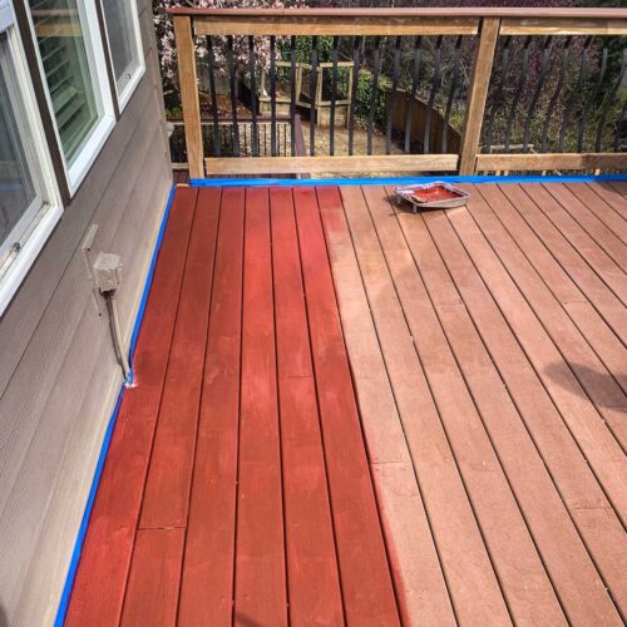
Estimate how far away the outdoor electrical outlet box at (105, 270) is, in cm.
201.0
